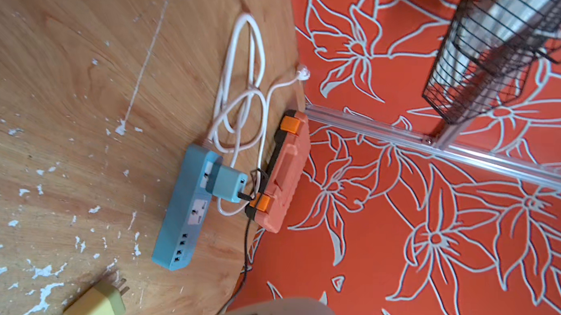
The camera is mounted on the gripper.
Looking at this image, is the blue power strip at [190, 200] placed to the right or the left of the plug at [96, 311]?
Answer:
right
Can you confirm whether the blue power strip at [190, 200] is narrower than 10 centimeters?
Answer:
yep
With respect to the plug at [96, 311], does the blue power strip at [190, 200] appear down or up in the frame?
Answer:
up
